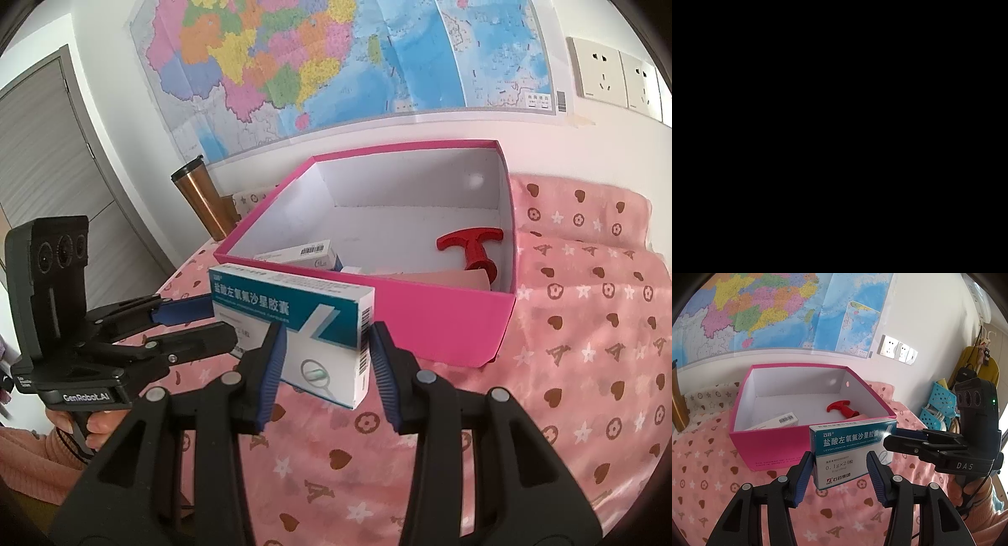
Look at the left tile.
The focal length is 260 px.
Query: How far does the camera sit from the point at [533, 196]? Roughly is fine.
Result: The point at [533, 196] sits about 25 centimeters away.
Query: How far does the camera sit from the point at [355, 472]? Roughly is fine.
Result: The point at [355, 472] sits about 15 centimeters away.
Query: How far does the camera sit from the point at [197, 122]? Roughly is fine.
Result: The point at [197, 122] sits about 53 centimeters away.
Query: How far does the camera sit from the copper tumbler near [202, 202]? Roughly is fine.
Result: The copper tumbler near [202, 202] sits about 51 centimeters away.
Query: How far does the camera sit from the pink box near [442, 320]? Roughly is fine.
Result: The pink box near [442, 320] sits about 16 centimeters away.
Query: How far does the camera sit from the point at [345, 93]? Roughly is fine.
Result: The point at [345, 93] sits about 33 centimeters away.
